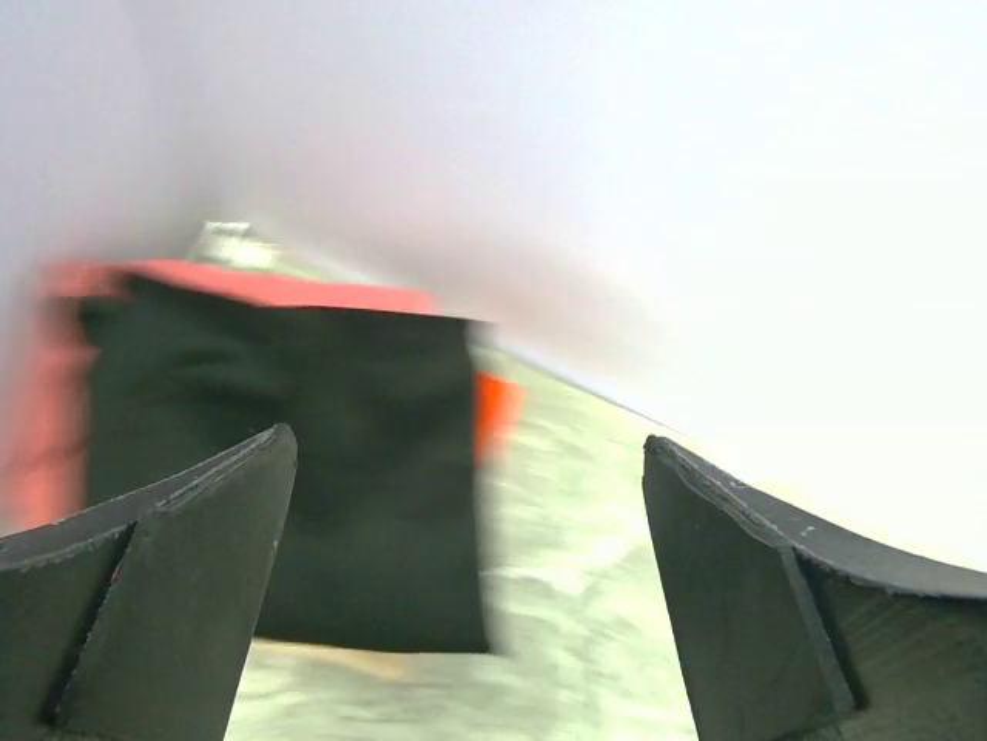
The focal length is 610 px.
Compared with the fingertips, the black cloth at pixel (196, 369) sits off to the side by 17.2 cm left.
